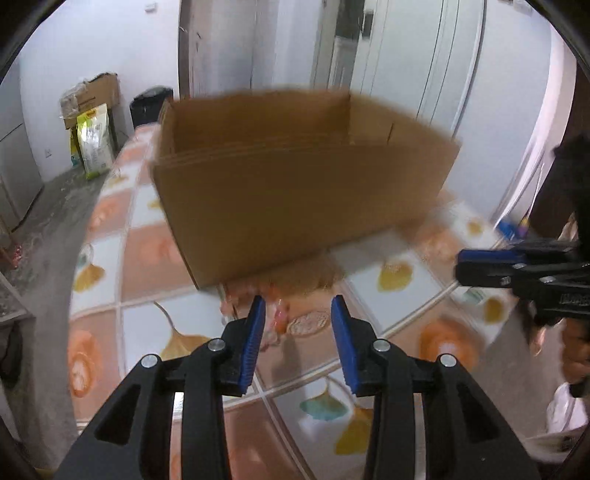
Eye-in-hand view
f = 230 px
Pick the farther one: the spot at column 124, row 362 or the spot at column 368, row 350.
(A) the spot at column 124, row 362 (B) the spot at column 368, row 350
Answer:
A
How far away from the viewer does the spot at column 288, row 277 sit?
(A) 3.9in (B) 2.0in (C) 7.6in (D) 14.6in
Answer:
C
From the spot at column 288, row 97, how far is the spot at column 281, row 397?
(A) 14.2in (B) 6.8in (C) 29.5in
Answer:
A
Going by depth from the camera, is the spot at column 237, row 178 the nearer one relative to the spot at column 143, row 288?
(A) No (B) Yes
Answer:
B
